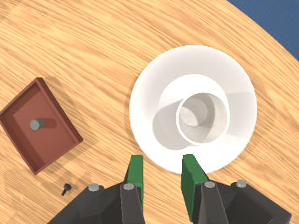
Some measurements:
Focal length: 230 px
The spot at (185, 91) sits 37 centimetres from the camera.
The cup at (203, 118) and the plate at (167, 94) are 7 centimetres apart.
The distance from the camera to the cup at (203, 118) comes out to 37 centimetres.
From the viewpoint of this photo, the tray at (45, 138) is 38 centimetres away.
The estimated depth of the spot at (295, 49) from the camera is 121 centimetres.
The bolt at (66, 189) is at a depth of 38 centimetres.
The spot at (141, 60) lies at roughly 37 centimetres from the camera.
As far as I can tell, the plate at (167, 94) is 37 centimetres from the camera.
